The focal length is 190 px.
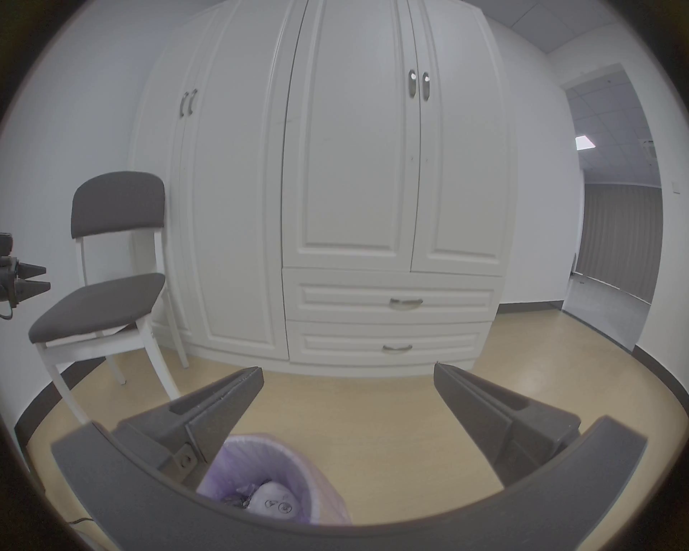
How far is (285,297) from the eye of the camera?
58.4cm

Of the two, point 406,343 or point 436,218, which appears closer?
point 436,218

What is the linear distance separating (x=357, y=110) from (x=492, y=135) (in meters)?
0.459

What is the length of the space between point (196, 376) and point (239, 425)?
1.057 feet

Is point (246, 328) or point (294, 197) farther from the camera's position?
point (246, 328)

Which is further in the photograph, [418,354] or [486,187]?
[418,354]

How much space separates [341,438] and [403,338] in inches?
15.30

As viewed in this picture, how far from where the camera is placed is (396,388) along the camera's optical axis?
2.090ft

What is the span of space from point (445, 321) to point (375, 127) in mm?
668

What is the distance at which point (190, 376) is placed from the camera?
1.861 ft

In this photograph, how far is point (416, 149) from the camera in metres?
0.457

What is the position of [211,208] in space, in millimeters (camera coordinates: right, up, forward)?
(-432, 218, 501)

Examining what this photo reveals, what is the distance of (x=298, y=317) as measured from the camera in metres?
0.604

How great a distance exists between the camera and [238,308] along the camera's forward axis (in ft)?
1.964

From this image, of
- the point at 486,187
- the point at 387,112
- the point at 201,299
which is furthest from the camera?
the point at 201,299

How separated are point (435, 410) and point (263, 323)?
0.684 meters

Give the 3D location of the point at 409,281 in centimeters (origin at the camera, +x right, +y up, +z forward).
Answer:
(20.6, -1.6, 56.7)

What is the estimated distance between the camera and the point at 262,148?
455 millimetres

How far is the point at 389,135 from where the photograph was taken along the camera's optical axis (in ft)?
1.467

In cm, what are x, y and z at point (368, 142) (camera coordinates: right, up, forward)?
(6.7, 37.6, 45.5)

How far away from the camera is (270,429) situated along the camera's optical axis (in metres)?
0.444

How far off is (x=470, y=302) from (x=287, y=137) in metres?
0.801

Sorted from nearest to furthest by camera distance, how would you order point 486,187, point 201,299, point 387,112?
point 387,112 → point 486,187 → point 201,299
